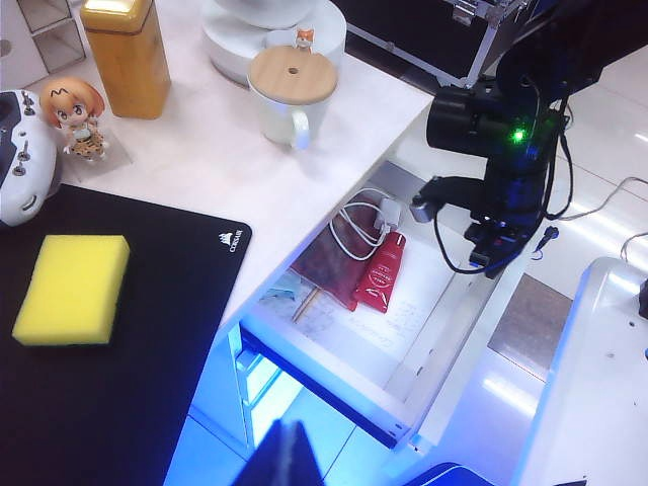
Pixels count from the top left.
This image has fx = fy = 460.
Measured from the camera, the closer of the cleaning sponge at (71, 289) and the surface at (277, 329) is the cleaning sponge at (71, 289).
Of the black mat at (153, 334) and the red tube at (380, 273), the one nearer the lens is the black mat.
The drawer at (405, 334) is at a depth of 631 mm.
Comparing how far the surface at (604, 232) and the surface at (253, 54) are from the camera, the farther is the surface at (604, 232).
Seen from the camera, the surface at (337, 207) lies at a depth of 545 mm.
